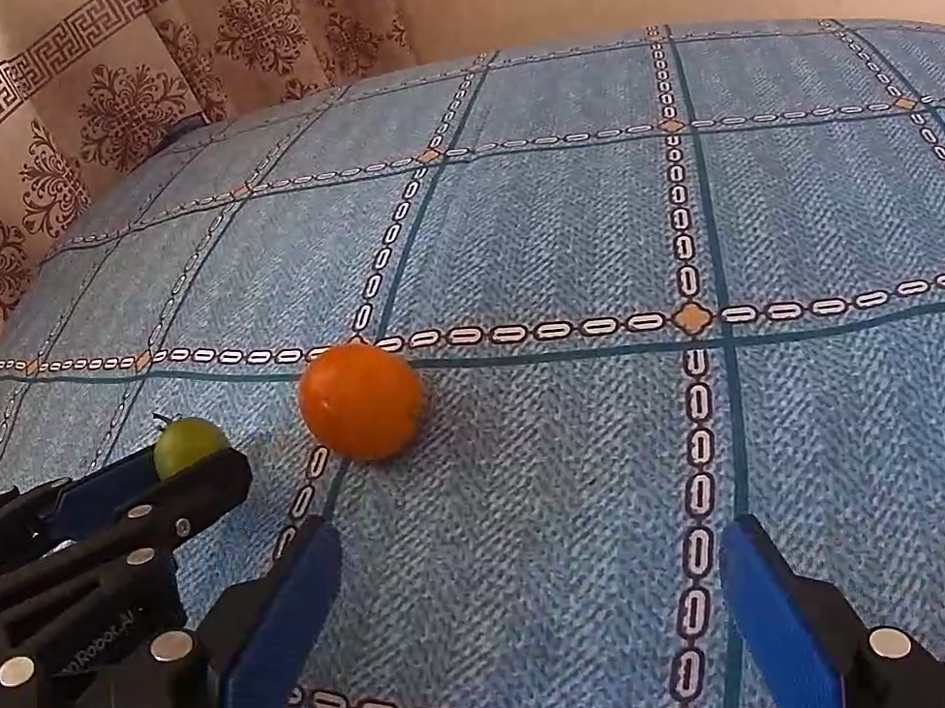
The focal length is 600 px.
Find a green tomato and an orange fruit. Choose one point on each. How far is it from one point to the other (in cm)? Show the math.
Green tomato: pixel (184, 440), depth ≈ 17.1 cm
Orange fruit: pixel (362, 397), depth ≈ 17.2 cm
Gap across the image ≈ 6.5 cm
Depth gap = 17.2 - 17.1 = 0.1 cm
Total distance = sqrt(gap across the image^2 + depth gap^2) = sqrt(6.5^2 + 0.1^2) = 6.5 cm
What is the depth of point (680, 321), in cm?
19.3
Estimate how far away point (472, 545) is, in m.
0.164
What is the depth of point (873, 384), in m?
0.156
